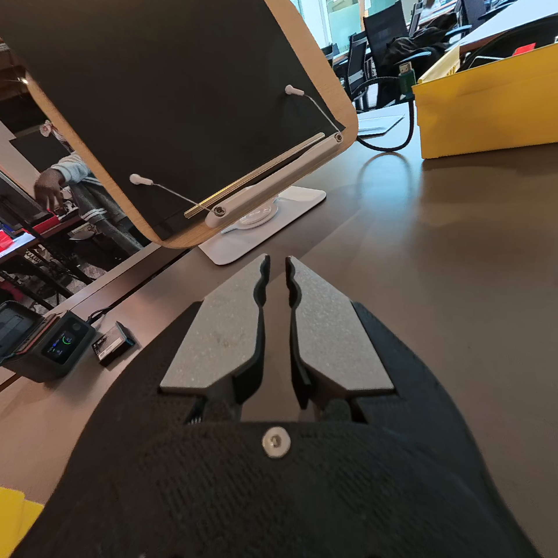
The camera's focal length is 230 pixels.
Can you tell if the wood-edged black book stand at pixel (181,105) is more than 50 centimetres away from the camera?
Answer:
No.
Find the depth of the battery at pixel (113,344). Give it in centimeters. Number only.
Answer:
28
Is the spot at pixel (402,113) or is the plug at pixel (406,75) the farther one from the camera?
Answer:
spot at pixel (402,113)
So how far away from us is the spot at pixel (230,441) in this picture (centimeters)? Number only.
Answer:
5
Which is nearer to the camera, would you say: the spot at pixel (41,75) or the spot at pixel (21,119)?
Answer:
spot at pixel (41,75)
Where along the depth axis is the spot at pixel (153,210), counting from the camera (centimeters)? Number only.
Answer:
25
